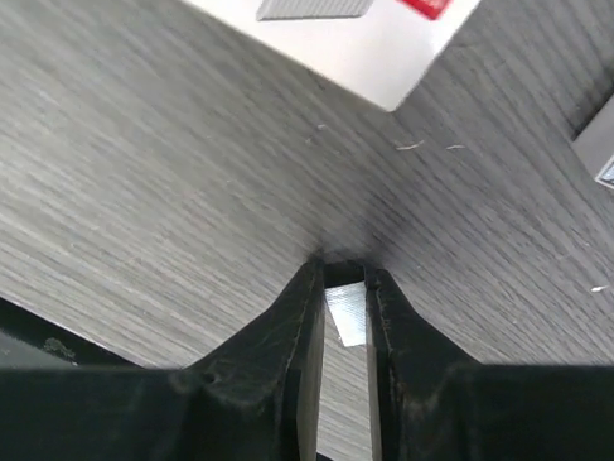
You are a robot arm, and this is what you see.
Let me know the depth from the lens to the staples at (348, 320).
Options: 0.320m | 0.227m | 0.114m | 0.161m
0.161m

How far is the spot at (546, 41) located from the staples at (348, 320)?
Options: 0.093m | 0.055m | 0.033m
0.093m

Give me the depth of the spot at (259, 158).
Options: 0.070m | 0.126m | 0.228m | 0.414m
0.126m

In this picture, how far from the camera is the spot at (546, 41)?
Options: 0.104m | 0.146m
0.104m

